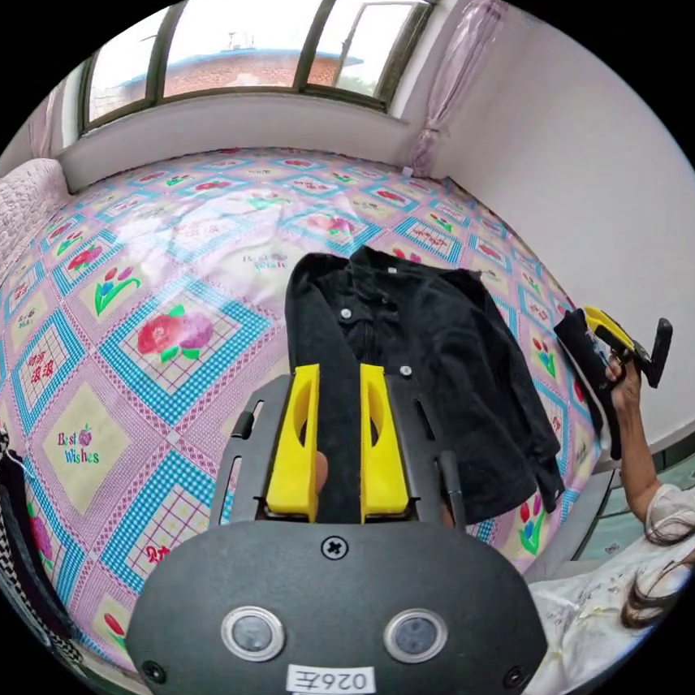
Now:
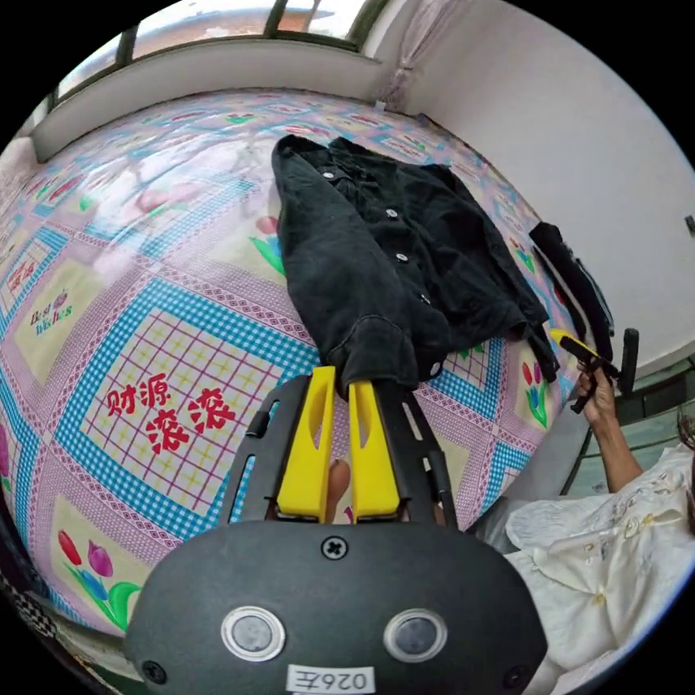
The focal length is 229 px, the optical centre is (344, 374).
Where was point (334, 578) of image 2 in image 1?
on the gripper
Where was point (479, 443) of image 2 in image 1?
hidden
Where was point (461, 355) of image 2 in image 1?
hidden
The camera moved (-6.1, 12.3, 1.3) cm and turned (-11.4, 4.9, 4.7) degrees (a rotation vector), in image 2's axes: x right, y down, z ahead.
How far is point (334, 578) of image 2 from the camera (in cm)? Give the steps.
Same point in image 1: it moves with the camera, so can't triangulate
Estimated depth ≈ 4.0 cm
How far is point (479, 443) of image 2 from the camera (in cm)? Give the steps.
Same point in image 1: hidden, so can't triangulate
Estimated depth ≈ 31.5 cm
